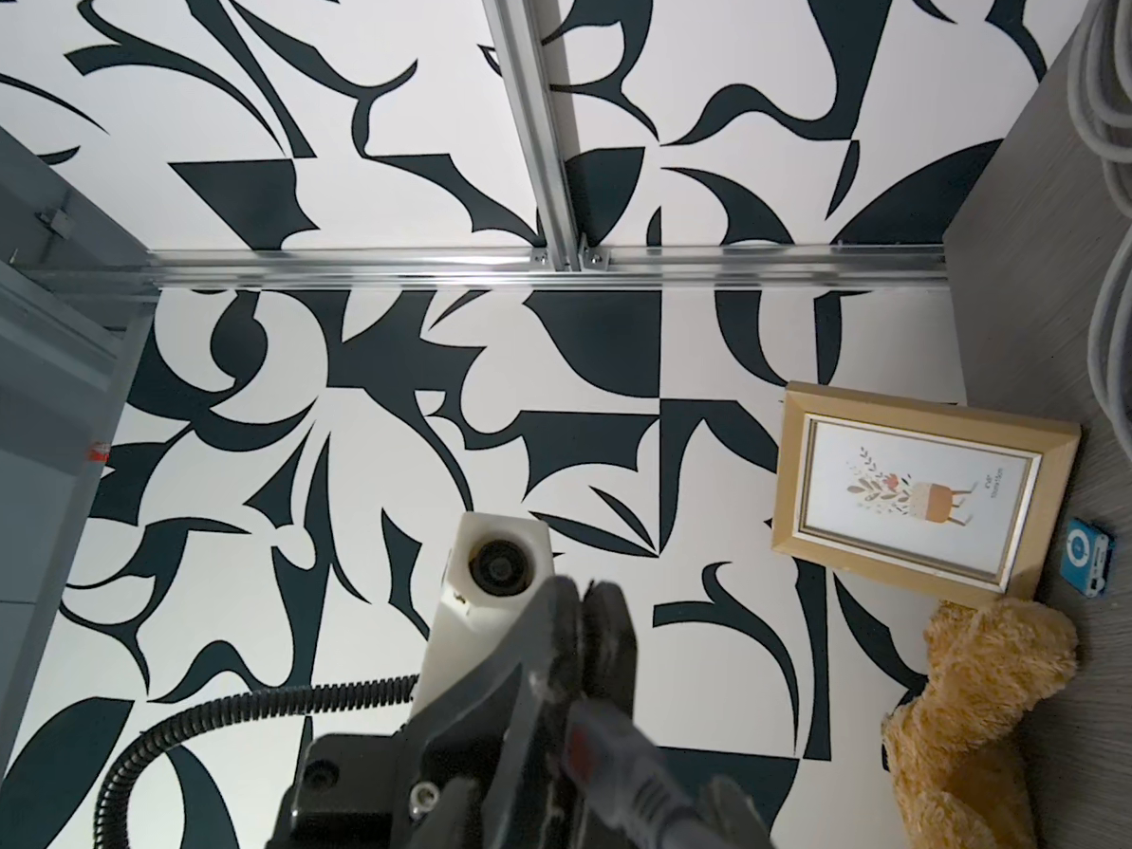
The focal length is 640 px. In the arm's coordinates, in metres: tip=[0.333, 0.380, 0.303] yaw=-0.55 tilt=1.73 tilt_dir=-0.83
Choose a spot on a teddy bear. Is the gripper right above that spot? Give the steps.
Teddy bear: at (1003, 650)
Where the gripper would land: (603, 808)
Gap right in the picture ≈ 0.351 m
Gap up in the picture ≈ 0.134 m
Picture right, in the arm's axes = (cos(yaw), sin(yaw)) = (cos(-0.55), sin(-0.55)) = (0.853, -0.523)
Picture up, in the arm's axes = (-sin(yaw), cos(yaw)) = (0.523, 0.853)
Move = gap right * picture right + gap up * picture up = 0.351 * (0.853, -0.523) + 0.134 * (0.523, 0.853) = (0.369, -0.069) m
Goal = tip + move = (0.333, 0.380) + (0.369, -0.069) = (0.702, 0.311) m
Distance to move = sqrt(0.369^2 + (-0.069)^2) = 0.375 m
Lined up (within 0.02 m)? 0.375 >= 0.02, so no
